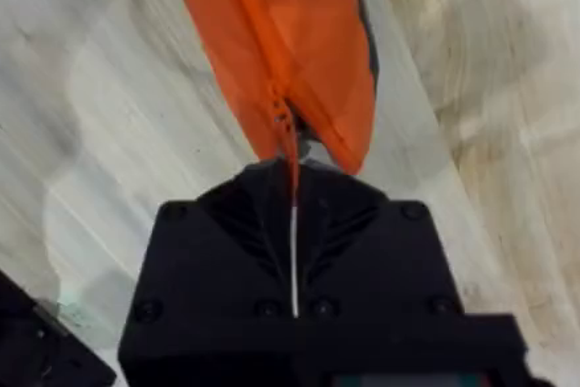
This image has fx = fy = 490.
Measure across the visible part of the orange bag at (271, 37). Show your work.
Real size ~ 7.0 cm
Edges: (207, 54), (360, 15)
Size in the image = sqrt((360 - 207)**2 + (54 - 15)**2) = 158 px
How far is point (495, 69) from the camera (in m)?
0.303
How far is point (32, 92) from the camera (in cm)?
32.2
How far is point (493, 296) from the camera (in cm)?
41.0
